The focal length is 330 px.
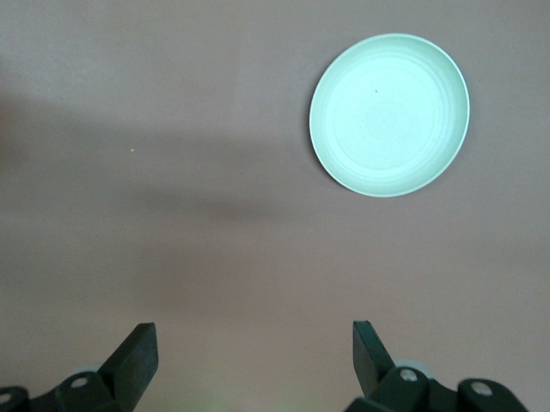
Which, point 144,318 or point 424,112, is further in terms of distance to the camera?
point 144,318

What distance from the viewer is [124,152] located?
52.6 centimetres

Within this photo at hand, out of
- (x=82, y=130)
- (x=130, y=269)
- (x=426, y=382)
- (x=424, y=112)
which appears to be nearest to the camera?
(x=426, y=382)

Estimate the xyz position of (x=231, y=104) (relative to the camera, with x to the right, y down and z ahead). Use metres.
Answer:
(-0.068, -0.155, 0.497)

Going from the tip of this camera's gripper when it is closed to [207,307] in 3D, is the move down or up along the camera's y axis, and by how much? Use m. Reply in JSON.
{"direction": "down", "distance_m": 0.119}

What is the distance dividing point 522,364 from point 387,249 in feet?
1.09

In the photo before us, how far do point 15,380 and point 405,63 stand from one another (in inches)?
35.87

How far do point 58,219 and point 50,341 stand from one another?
253 millimetres

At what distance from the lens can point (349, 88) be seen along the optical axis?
47.8cm

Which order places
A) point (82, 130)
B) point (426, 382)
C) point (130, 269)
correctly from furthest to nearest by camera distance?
point (130, 269), point (82, 130), point (426, 382)

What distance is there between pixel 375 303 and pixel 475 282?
16.8cm

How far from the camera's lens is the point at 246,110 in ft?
1.64

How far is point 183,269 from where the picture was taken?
57.4 centimetres

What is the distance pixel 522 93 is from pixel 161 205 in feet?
1.87

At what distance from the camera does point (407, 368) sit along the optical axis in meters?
0.11

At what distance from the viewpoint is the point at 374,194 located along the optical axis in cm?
50.7

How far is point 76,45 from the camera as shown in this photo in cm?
48.8

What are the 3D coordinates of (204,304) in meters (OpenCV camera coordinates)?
(-0.130, 0.172, 0.590)

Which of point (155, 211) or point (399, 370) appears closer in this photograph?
point (399, 370)

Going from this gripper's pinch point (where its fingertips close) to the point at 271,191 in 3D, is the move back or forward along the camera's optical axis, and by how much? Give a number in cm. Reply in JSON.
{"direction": "forward", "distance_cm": 36.5}

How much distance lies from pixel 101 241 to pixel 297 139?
376 millimetres

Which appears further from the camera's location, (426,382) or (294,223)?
(294,223)

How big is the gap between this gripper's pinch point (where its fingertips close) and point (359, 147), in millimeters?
391

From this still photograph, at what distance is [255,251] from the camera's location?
0.56m

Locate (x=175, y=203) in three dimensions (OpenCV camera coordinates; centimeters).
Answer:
(-16.6, -0.6, 54.3)

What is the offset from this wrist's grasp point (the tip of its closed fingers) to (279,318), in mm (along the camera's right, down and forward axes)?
(15, 138, 425)

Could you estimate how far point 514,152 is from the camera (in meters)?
0.49
